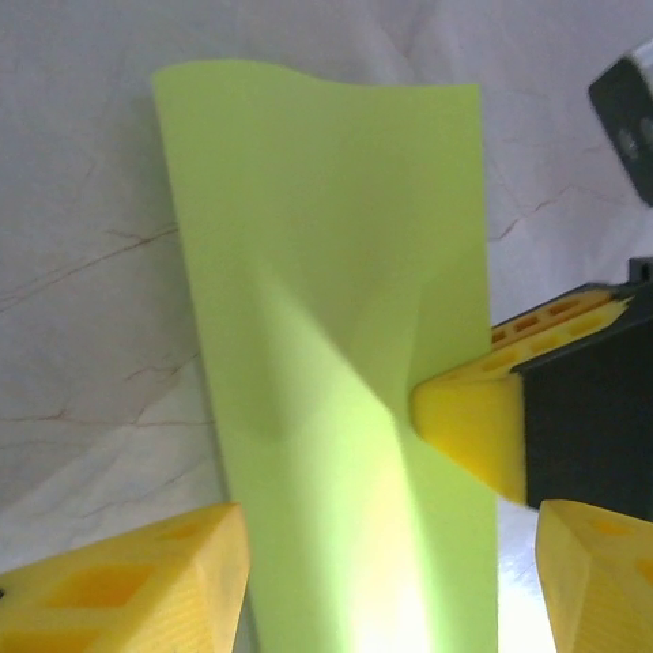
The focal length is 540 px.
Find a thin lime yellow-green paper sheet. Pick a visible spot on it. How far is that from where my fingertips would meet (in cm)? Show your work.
Where the fingertips would meet: at (391, 530), depth ≈ 9.3 cm
Thin lime yellow-green paper sheet: at (329, 197), depth ≈ 12.9 cm
Forward = object depth − fingertip depth = 12.9 − 9.3 = 3.6 cm
Right of the fingertips ≈ -1.5 cm
Down from the fingertips ≈ -6.7 cm
Distance = √(forward² + right² + down²) = √(3.6² + (-1.5)² + (-6.7)²) = 7.8 cm
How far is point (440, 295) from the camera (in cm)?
14.7
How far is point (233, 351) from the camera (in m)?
0.122
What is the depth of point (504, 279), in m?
0.195
